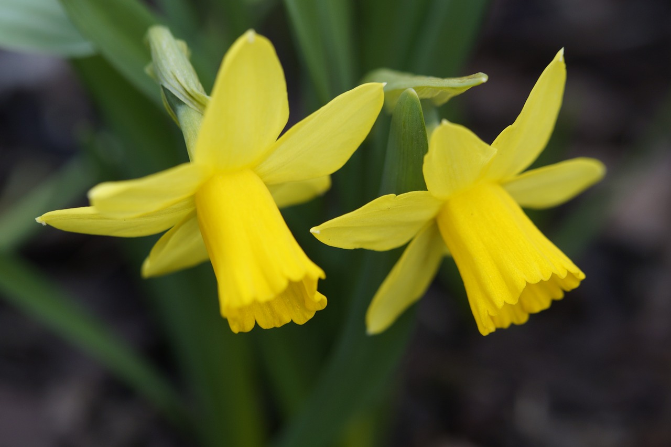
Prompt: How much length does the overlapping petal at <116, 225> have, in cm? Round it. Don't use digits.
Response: three centimetres

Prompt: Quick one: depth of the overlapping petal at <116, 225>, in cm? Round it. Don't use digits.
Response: fifteen centimetres

